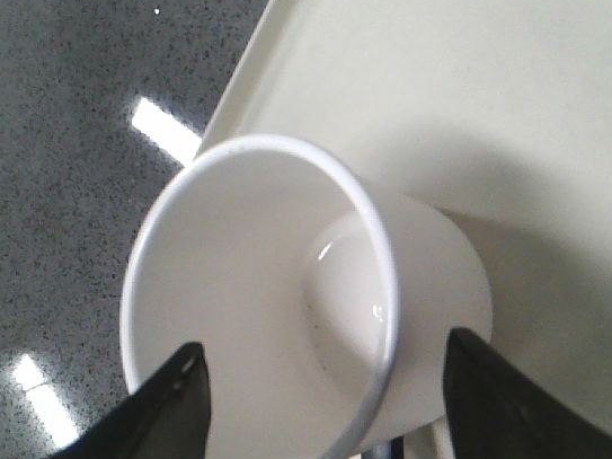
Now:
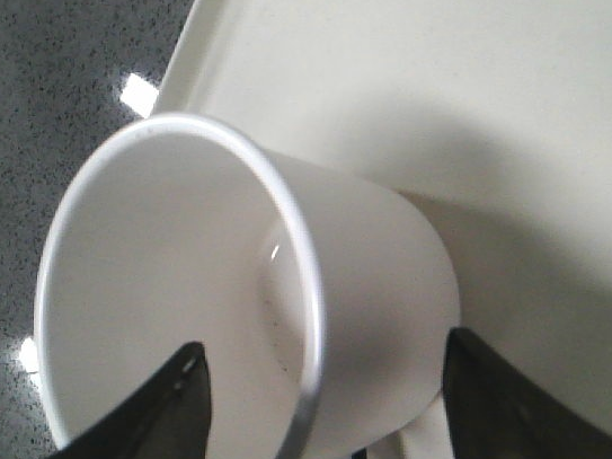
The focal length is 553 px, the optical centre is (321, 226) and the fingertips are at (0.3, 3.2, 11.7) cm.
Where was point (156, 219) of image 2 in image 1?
[229, 225]
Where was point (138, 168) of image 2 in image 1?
[224, 179]
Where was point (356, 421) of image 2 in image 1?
[401, 411]
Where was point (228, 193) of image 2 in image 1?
[290, 204]
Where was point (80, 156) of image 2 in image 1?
[129, 172]
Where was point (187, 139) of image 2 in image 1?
[273, 155]
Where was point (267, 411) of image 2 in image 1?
[311, 404]
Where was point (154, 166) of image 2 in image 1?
[238, 178]
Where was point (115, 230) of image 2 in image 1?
[194, 234]
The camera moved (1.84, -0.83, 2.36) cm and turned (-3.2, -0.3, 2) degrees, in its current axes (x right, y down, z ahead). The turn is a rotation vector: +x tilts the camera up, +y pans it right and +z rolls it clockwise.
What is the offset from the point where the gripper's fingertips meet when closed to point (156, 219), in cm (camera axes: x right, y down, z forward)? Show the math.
Match in image 1: (229, 225)
Lens distortion: small
Corrected for the turn = (229, 225) rotated by (3.2, 0.3, -2) degrees = (231, 197)
Shift in x = 231 - 156 = 75 px
Pixels from centre = 231 - 321 = -90 px
Depth = (focal length * move right - pixels from centre * move ahead) / shift = (553 * 1.84 - (-90) * 2.36) / 75 = (1017.52 - (-212.4)) / 75 = 1229.92 / 75 = 16.4 cm
Right of the camera = (x - centre x) * depth / focal length = (156 - 321) * 16.4 / 553 = -4.9 cm
Down from the camera = (y - centre y) * depth / focal length = (219 - 226) * 16.4 / 553 = -0.2 cm
From the fingertips = (right, down, depth) - fingertips = (-4.9, -0.2, 16.4) - (0.3, 3.2, 11.7) = (-5.2, -3.4, 4.7) cm
Between the fingers? no
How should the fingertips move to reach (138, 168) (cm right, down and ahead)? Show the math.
Match in image 1: (224, 179)
Lens distortion: small
Corrected for the turn = (224, 179) rotated by (3.2, 0.3, -2) degrees = (224, 151)
Shift in x = 224 - 138 = 86 px
Pixels from centre = 224 - 321 = -97 px
Depth = (focal length * move right - pixels from centre * move ahead) / shift = (553 * 1.84 - (-97) * 2.36) / 86 = (1017.52 - (-228.92)) / 86 = 1246.44 / 86 = 14.5 cm
Right of the camera = (x - centre x) * depth / focal length = (138 - 321) * 14.5 / 553 = -4.8 cm
Down from the camera = (y - centre y) * depth / focal length = (168 - 226) * 14.5 / 553 = -1.5 cm
From the fingertips = (right, down, depth) - fingertips = (-4.8, -1.5, 14.5) - (0.3, 3.2, 11.7) = (-5.1, -4.7, 2.8) cm
Between the fingers? no
